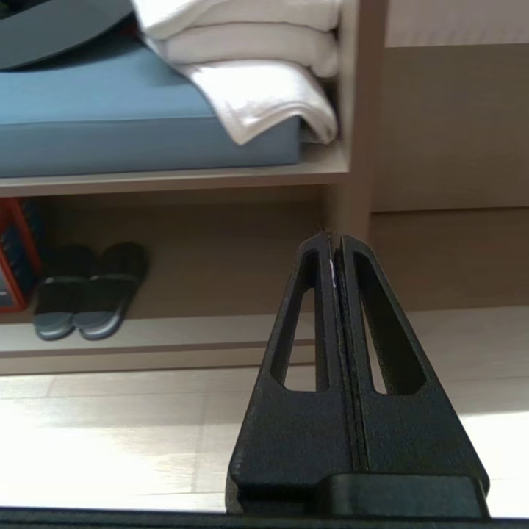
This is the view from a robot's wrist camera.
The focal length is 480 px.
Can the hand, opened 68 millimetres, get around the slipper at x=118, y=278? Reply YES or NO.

NO

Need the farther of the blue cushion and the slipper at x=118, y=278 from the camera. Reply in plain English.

The slipper, I'd say.

